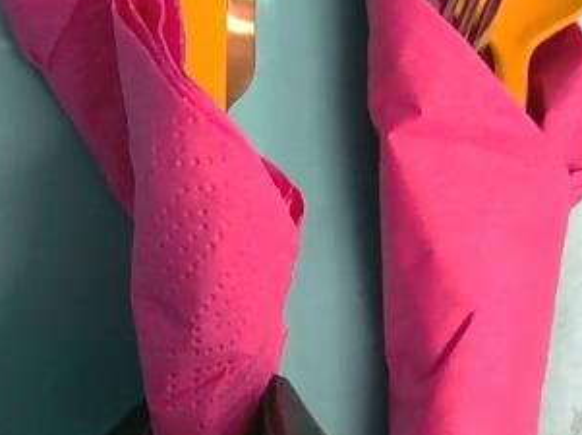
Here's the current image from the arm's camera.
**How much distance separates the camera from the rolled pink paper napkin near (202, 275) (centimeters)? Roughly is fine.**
About 11cm.

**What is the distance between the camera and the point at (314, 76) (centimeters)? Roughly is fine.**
The point at (314, 76) sits about 17cm away.

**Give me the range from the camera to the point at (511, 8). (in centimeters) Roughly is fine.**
It's 17cm away.

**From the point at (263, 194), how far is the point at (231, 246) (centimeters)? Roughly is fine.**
Just about 1cm.

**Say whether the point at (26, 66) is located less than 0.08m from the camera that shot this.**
nope

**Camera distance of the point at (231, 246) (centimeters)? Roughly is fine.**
That's 11cm.

